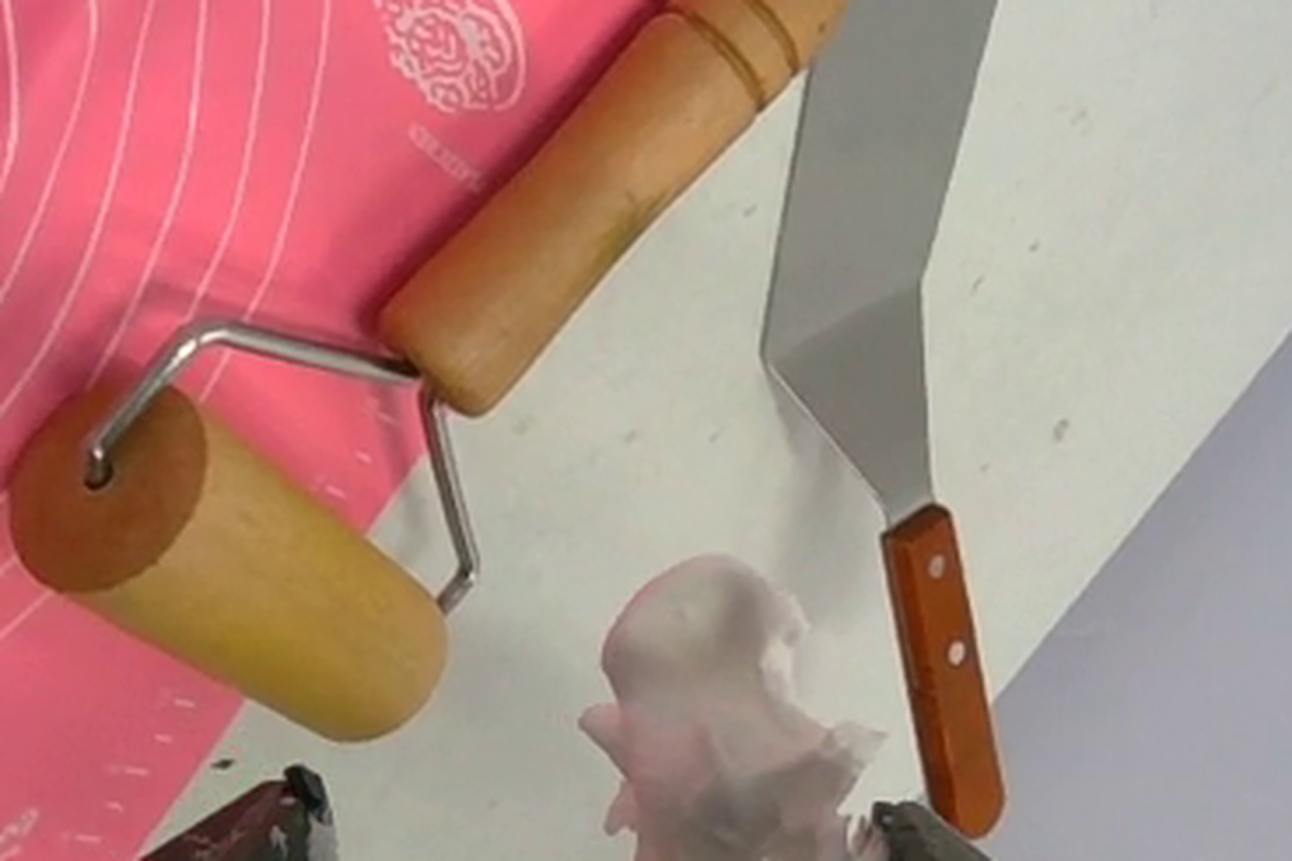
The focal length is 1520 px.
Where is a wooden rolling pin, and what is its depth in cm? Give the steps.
Position in the image: (719, 54)
Endpoints: (570, 113), (668, 203)
Apparent size = sqrt((668 - 570)^2 + (203 - 113)^2) = 133 px
Physical size: about 2.6 cm
Distance = focal length * physical size / apparent size = 1520 * 2.6 / 133 = 29.7 cm
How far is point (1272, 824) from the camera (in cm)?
75.6
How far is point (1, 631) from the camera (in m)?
0.285
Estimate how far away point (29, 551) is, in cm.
25.5
